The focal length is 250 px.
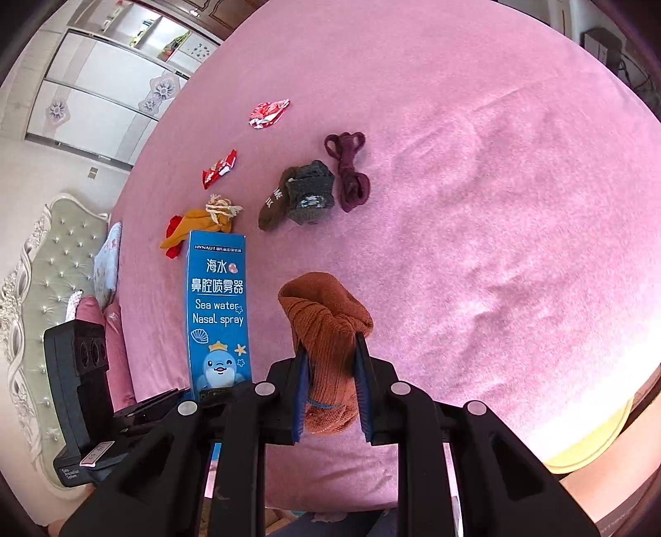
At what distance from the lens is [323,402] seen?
0.106m

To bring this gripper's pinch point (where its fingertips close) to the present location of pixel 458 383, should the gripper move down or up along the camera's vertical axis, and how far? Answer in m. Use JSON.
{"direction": "down", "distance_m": 0.053}

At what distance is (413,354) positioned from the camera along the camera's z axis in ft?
0.686

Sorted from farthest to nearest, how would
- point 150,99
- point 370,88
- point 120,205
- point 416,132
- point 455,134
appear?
point 150,99
point 120,205
point 370,88
point 416,132
point 455,134

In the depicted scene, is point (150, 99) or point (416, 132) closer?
point (416, 132)

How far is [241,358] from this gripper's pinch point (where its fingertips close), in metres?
0.060

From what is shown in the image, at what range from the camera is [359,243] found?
0.843 feet

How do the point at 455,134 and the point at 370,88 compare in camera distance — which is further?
the point at 370,88

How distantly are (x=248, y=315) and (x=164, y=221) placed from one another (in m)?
0.493

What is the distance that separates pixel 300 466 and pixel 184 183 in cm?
67.1

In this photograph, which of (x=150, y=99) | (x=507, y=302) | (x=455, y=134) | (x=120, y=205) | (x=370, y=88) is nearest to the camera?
(x=507, y=302)

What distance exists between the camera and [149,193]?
0.774m

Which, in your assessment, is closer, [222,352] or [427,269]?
[222,352]

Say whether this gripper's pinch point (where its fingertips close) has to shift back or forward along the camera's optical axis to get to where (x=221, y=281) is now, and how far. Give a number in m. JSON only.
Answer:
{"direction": "forward", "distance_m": 0.023}

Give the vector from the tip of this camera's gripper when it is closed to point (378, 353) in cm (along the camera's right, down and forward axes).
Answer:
(4.5, 3.5, 9.8)

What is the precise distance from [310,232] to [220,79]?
0.783 meters

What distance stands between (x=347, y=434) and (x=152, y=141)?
5.209ft

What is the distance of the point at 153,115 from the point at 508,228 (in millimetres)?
2804

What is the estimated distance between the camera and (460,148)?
20.2 cm

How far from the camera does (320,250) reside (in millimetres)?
283

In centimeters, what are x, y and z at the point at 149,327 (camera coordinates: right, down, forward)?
(-54.2, 15.3, 61.5)

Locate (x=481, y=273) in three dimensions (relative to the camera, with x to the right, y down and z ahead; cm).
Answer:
(12.7, -0.3, 18.4)

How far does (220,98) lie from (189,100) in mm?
463

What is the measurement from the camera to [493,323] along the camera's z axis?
172 mm

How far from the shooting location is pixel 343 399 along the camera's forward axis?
0.356 ft

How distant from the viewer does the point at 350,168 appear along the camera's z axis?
253 millimetres

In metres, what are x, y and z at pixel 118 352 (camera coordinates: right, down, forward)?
(-0.881, 0.318, 0.751)
